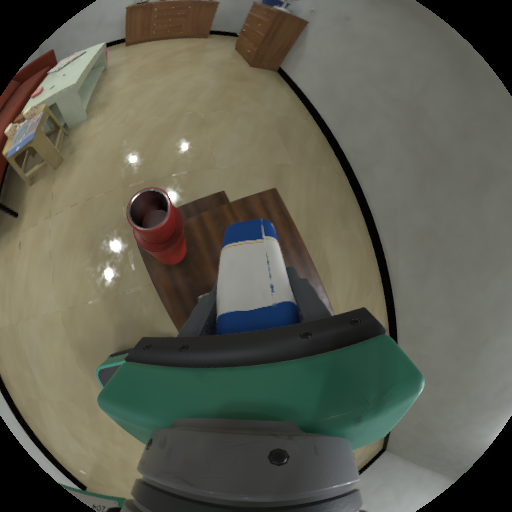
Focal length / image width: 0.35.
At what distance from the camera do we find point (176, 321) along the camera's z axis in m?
0.38

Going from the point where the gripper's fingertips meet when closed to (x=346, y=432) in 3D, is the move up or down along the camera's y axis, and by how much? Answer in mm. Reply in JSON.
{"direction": "down", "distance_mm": 17}

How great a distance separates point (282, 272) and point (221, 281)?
46 millimetres

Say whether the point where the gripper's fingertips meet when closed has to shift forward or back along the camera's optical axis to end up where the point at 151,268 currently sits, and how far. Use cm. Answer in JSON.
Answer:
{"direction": "forward", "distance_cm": 19.8}

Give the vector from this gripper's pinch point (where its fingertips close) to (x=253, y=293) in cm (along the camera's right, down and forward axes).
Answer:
(-0.3, -0.3, -6.4)

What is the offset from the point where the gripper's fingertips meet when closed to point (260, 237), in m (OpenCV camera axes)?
(0.003, -0.045, -0.015)

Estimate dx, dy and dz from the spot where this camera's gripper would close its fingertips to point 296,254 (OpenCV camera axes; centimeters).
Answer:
(11.7, -3.3, 33.9)

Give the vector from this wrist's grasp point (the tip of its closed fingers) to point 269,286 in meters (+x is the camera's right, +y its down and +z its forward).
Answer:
(0.008, -0.008, -0.063)

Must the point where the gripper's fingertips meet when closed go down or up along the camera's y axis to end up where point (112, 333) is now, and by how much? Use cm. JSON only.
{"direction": "down", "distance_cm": 40.1}

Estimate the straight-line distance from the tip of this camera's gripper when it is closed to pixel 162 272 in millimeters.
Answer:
304

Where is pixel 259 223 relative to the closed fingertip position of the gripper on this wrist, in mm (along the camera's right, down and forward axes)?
(3, -62, 5)

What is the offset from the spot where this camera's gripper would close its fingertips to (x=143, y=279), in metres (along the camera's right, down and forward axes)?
(-0.603, 0.098, 0.656)

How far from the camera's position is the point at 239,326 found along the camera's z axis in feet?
0.33

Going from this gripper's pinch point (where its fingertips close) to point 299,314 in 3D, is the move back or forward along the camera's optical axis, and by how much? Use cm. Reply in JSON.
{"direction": "back", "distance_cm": 8.1}

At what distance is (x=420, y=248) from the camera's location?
1.06 m

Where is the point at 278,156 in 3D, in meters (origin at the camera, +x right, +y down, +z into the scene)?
(0.176, -0.778, 1.268)

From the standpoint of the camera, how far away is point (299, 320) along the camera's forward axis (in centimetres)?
10.1

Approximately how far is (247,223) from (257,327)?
0.397 ft

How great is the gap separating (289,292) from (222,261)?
65 mm

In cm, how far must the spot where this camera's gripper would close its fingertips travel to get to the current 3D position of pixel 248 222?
6.6
